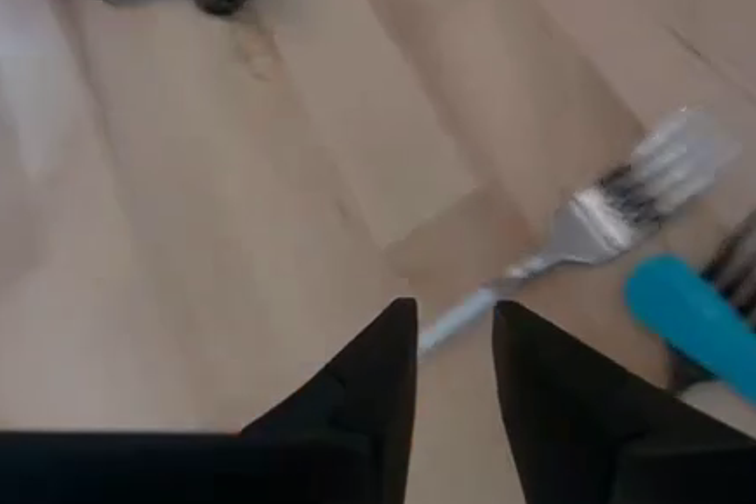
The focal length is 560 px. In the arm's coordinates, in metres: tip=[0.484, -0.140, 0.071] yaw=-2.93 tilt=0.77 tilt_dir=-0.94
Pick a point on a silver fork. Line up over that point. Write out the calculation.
Silver fork: at (598, 221)
Where the gripper would land: (531, 368)
Error right in the picture ≈ 0.024 m
Error up in the picture ≈ 0.042 m
Picture right, in the arm's axes = (cos(yaw), sin(yaw)) = (cos(-2.93), sin(-2.93)) = (-0.978, -0.210)
Picture up, in the arm's axes = (-sin(yaw), cos(yaw)) = (0.210, -0.978)
Move = error right × picture right + error up × picture up = 0.024 × (-0.978, -0.210) + 0.042 × (0.210, -0.978) = (-0.015, -0.046) m
Goal = tip + move = (0.484, -0.140) + (-0.015, -0.046) = (0.469, -0.186) m
Length of the move = √((-0.015)² + (-0.046)²) = 0.048 m
Lined up before the move (within 0.02 m)? 0.048 ≥ 0.02, so no
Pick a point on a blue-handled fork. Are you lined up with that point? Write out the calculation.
Blue-handled fork: at (730, 358)
Where the gripper would land: (531, 368)
Error right in the picture ≈ 0.054 m
Error up in the picture ≈ 0.000 m
Picture right, in the arm's axes = (cos(yaw), sin(yaw)) = (cos(-2.93), sin(-2.93)) = (-0.978, -0.210)
Picture up, in the arm's axes = (-sin(yaw), cos(yaw)) = (0.210, -0.978)
Move = error right × picture right + error up × picture up = 0.054 × (-0.978, -0.210) + 0.000 × (0.210, -0.978) = (-0.053, -0.011) m
Goal = tip + move = (0.484, -0.140) + (-0.053, -0.011) = (0.431, -0.151) m
Length of the move = √((-0.053)² + (-0.011)²) = 0.054 m
Lined up (within 0.02 m)? 0.054 ≥ 0.02, so no
